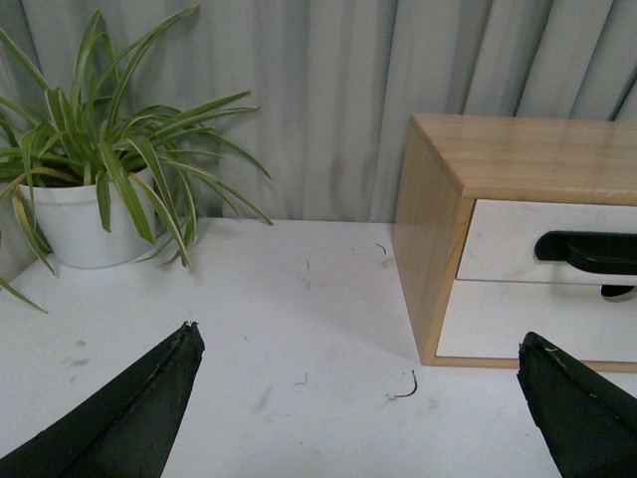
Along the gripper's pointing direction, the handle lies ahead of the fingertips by 19.9 cm.
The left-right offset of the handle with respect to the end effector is 22.3 cm right.
